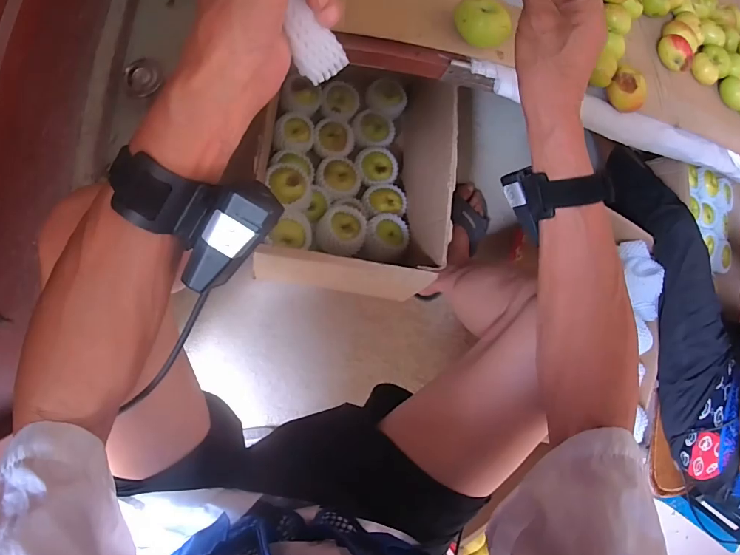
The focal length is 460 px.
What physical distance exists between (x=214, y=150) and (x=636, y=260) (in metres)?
0.773

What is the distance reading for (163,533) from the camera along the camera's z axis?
1.185 ft

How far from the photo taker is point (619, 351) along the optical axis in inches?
12.02

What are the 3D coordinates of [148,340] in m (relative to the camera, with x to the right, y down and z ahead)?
(-0.139, 0.040, 0.261)

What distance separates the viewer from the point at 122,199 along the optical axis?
213 millimetres

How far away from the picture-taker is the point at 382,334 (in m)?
0.852

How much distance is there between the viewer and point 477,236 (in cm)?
84.4

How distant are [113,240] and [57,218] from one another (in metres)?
0.096

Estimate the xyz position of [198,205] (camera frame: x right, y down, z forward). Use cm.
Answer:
(-9.3, -4.0, 23.4)

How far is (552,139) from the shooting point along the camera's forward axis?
0.303m

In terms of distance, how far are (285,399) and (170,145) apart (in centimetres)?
64.8

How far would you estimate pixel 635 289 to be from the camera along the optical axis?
2.428ft

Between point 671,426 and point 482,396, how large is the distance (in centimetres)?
56.4

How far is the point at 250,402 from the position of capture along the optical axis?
0.767m

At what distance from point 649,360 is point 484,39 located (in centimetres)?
64.0

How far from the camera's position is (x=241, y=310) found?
2.562ft

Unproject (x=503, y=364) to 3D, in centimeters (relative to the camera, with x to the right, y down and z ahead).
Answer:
(12.9, 8.3, 41.8)

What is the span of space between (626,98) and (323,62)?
426 millimetres
